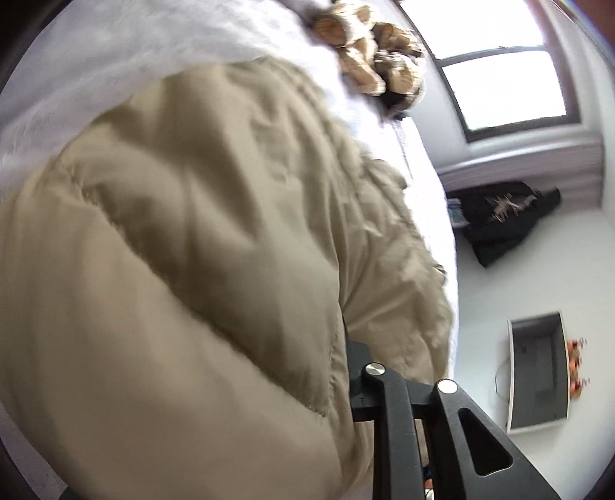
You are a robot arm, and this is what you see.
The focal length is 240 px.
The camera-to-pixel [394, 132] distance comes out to 0.6 m.
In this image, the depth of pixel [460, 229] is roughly 1.7 m.
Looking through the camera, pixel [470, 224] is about 1.6 m away.
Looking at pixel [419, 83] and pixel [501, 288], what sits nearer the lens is pixel [419, 83].
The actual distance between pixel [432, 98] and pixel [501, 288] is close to 1.5 m.
